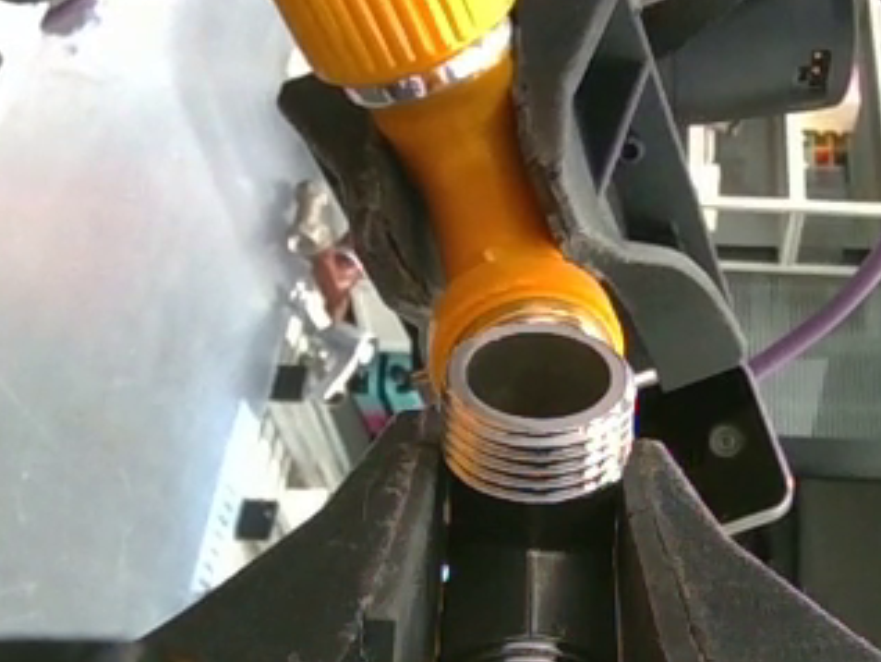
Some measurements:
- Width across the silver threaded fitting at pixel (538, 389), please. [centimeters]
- ~2.0 centimeters
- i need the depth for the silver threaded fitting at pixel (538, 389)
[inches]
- ~5.2 inches
